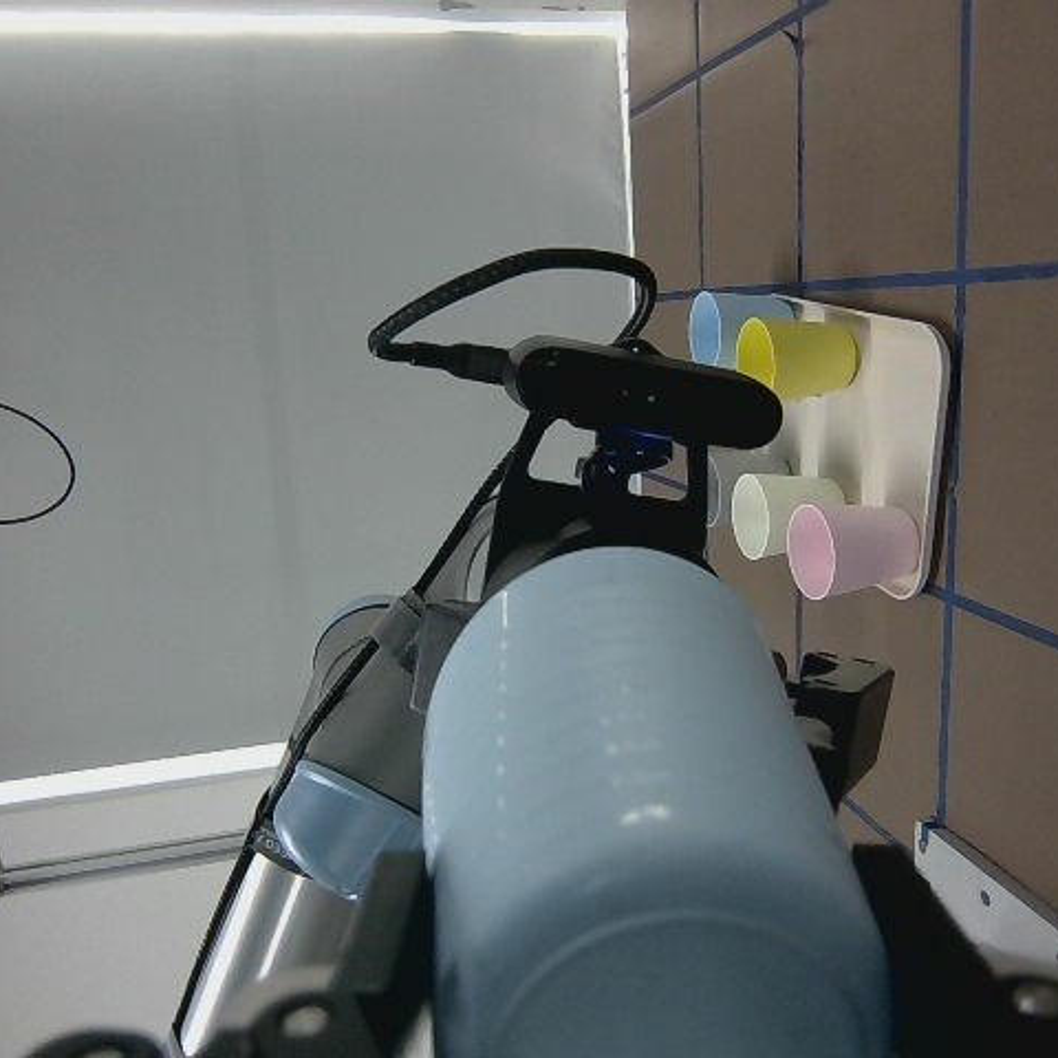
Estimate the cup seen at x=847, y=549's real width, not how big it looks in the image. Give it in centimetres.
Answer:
6.6 cm
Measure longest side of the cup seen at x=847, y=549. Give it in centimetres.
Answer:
10.3 cm
